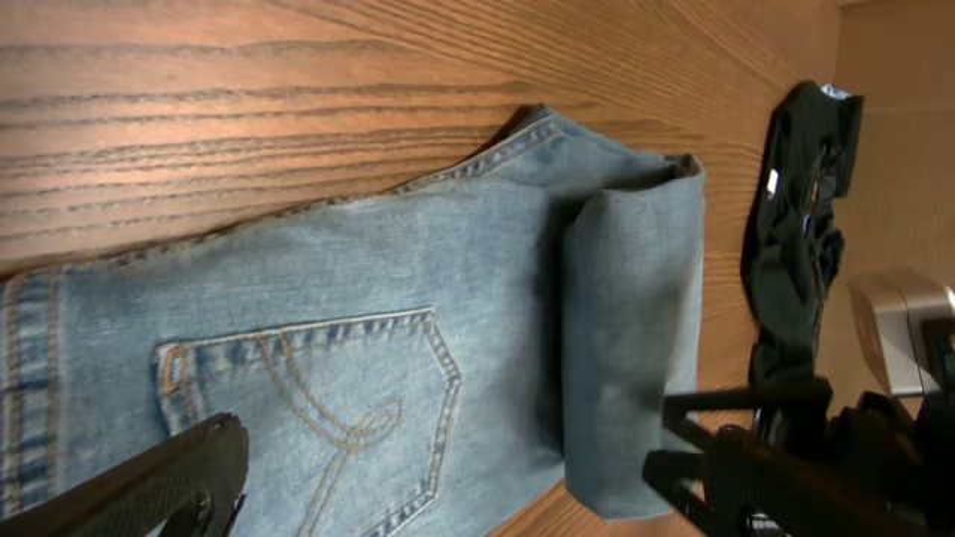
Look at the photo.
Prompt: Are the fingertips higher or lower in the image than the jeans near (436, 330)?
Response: Lower

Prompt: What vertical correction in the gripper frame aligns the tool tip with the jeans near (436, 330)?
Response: Down 0.063 meters

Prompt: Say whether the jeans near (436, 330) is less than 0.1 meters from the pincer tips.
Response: Nope

